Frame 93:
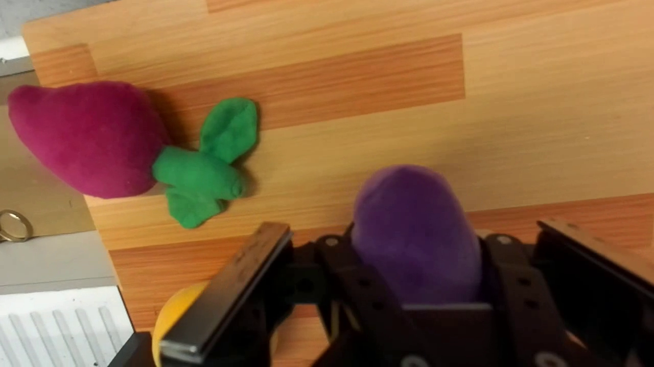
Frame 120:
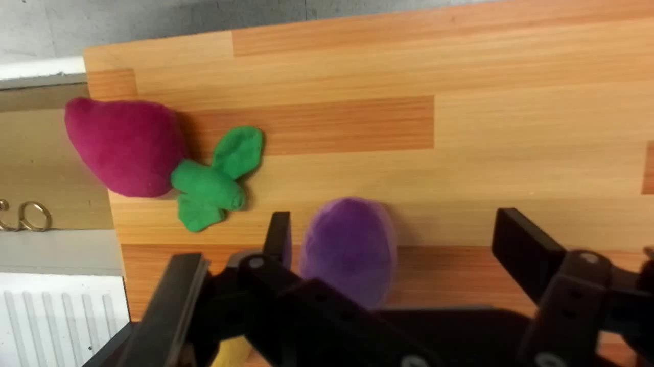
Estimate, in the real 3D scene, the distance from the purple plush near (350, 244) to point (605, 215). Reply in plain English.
Going straight from the purple plush near (350, 244) to point (605, 215) covers 15.4cm.
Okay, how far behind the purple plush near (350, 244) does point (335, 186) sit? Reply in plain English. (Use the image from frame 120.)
Relative to the purple plush near (350, 244), point (335, 186) is further back by 5.2cm.
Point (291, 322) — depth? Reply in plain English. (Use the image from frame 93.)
Point (291, 322) has a depth from the camera of 10.0cm.
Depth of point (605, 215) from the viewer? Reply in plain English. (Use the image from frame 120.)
Point (605, 215) is at a depth of 21.9cm.
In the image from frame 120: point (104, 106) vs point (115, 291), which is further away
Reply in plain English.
Looking at point (104, 106) and point (115, 291), the one further back is point (115, 291).
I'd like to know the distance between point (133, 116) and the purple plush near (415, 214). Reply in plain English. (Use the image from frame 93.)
Going straight from point (133, 116) to the purple plush near (415, 214) covers 13.9cm.
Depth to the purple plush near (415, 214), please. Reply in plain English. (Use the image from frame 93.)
The z-distance from the camera to the purple plush near (415, 214) is 12.8cm.
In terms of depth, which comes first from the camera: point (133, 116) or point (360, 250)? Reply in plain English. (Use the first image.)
Between point (133, 116) and point (360, 250), the one that comes first in depth is point (360, 250).
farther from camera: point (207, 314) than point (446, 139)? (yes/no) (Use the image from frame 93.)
no
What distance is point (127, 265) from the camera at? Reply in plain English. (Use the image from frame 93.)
Point (127, 265) sits 24.4cm from the camera.
